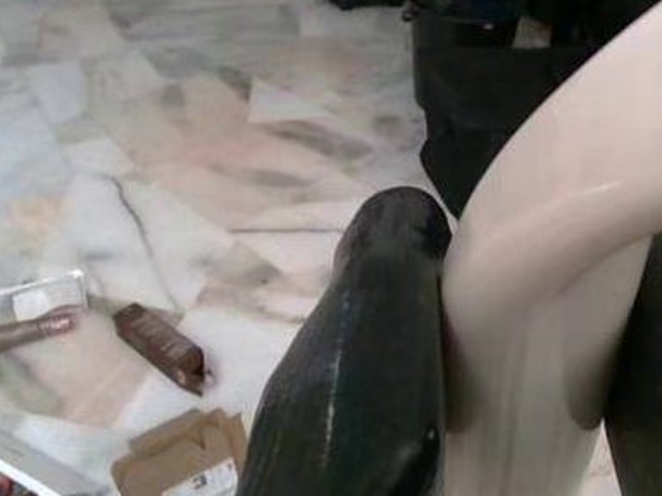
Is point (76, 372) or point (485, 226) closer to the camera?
point (485, 226)

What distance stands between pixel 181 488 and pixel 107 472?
13.0 centimetres

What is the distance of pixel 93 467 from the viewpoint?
0.961 m

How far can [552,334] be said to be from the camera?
2.62 inches

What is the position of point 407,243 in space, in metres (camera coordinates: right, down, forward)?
(0.008, -0.001, 0.075)

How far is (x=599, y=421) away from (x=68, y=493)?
947 mm

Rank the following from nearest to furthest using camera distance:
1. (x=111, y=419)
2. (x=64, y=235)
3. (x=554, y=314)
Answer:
(x=554, y=314)
(x=111, y=419)
(x=64, y=235)

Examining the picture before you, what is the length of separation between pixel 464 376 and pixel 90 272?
4.082 ft

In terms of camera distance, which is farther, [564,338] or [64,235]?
[64,235]

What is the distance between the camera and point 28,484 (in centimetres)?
91.2

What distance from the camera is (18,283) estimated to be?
1.233 meters

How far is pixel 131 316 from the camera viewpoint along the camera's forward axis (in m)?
1.109

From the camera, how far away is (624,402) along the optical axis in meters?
0.072

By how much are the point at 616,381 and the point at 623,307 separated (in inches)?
0.48

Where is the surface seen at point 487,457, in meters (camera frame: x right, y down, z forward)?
(0.019, 0.025, 0.083)

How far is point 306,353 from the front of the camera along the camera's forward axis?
6.4 cm

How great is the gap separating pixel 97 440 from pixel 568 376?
1.008m

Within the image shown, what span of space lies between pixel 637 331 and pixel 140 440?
3.142 ft

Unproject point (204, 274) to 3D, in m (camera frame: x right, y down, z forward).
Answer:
(-0.214, 0.043, 1.230)

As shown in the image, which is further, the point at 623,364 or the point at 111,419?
the point at 111,419

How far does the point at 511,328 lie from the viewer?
67 millimetres

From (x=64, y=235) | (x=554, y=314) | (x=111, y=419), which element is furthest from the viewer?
(x=64, y=235)

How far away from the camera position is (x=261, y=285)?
120.6 cm
